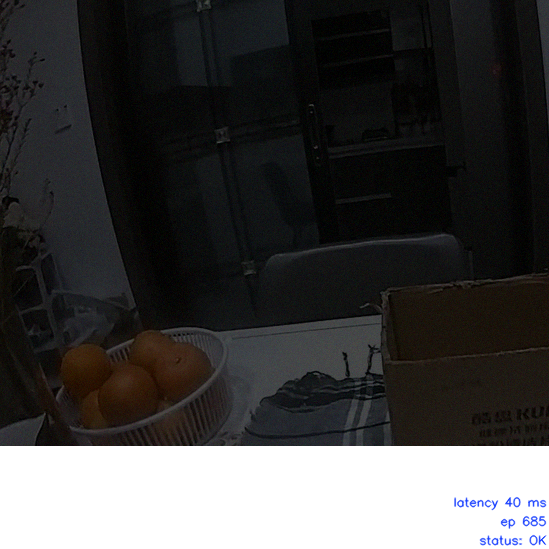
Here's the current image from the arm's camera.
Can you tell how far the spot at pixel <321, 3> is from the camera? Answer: Roughly 3.4 m
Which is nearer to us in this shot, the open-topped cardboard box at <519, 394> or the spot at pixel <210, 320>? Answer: The open-topped cardboard box at <519, 394>
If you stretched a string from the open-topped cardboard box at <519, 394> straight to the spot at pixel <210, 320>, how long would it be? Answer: Roughly 1.7 m
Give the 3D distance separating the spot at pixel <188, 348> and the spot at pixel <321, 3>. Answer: Roughly 3.4 m
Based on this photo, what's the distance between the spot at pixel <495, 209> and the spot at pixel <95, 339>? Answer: Roughly 1.6 m
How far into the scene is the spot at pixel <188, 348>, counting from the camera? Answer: Roughly 0.6 m
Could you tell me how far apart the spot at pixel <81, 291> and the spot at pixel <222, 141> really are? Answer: Roughly 0.8 m
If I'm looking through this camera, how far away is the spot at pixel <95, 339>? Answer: Roughly 1.7 m
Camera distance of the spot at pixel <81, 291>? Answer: Roughly 1.9 m
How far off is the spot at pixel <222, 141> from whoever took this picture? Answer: Roughly 1.8 m
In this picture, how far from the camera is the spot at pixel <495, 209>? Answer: Roughly 1.7 m
